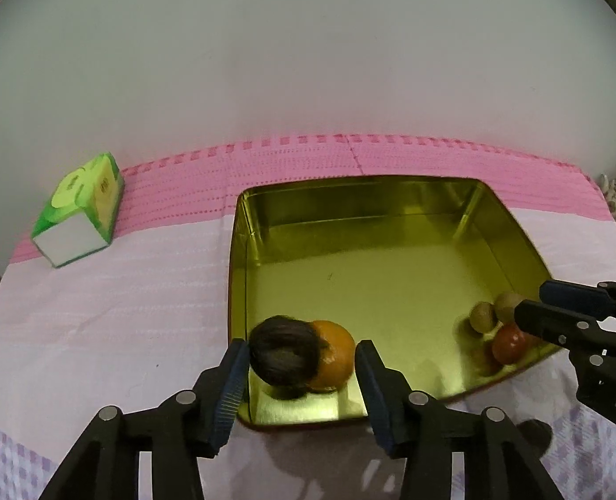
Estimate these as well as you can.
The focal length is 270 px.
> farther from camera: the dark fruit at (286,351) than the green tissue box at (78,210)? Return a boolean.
false
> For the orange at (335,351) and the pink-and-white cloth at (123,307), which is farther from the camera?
I think the pink-and-white cloth.
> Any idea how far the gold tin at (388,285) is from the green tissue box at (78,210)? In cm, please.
Around 30.9 cm, point to point.
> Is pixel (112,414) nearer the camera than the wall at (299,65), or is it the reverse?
Pixel (112,414).
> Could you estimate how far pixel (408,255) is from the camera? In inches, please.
Roughly 9.0 in from the viewpoint.
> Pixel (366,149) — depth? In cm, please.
34.7 cm, roughly.
